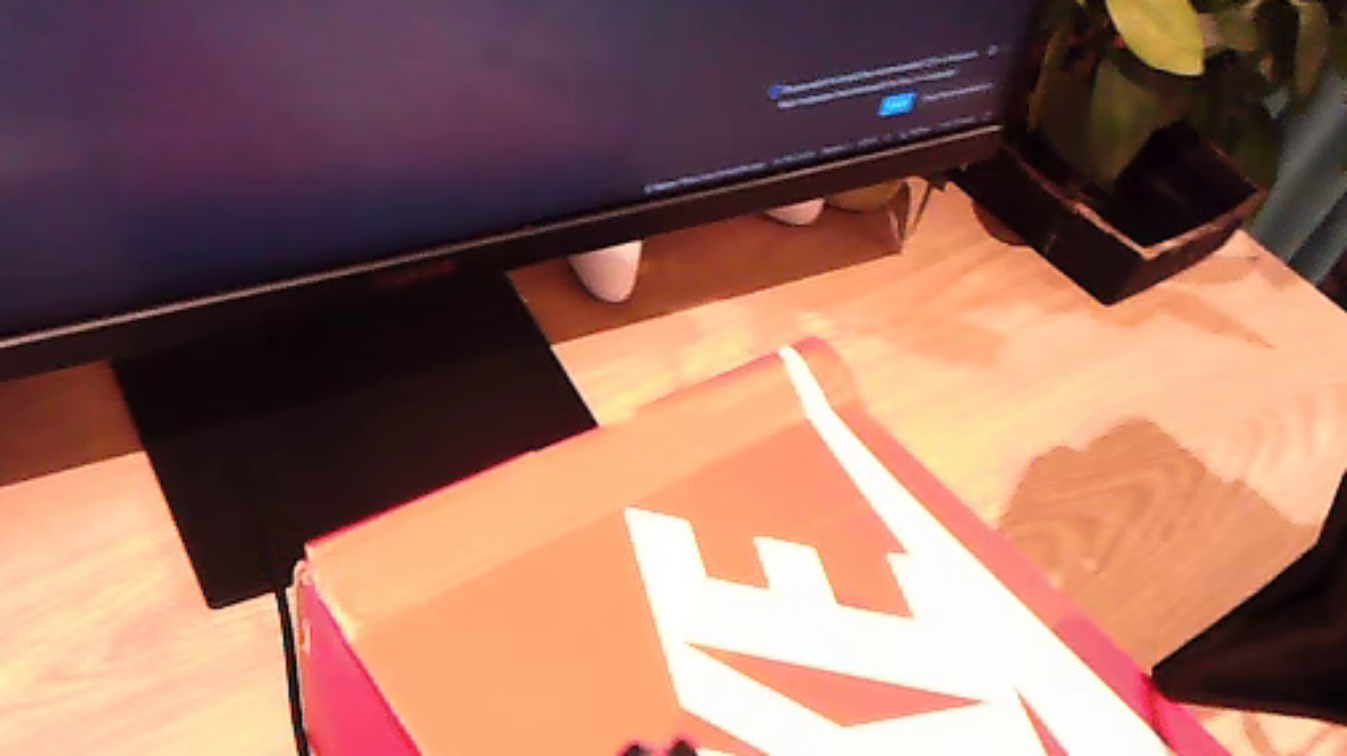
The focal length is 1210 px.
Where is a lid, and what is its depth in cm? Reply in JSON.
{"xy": [923, 661], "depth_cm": 37.5}
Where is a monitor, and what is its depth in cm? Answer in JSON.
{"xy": [356, 49], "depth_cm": 35.2}
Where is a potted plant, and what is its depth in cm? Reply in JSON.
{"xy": [1198, 17], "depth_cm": 53.4}
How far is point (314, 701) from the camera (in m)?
0.398
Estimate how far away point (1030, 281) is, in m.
0.676
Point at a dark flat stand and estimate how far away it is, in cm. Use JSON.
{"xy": [332, 407], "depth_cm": 52.8}
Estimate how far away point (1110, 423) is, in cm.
61.8
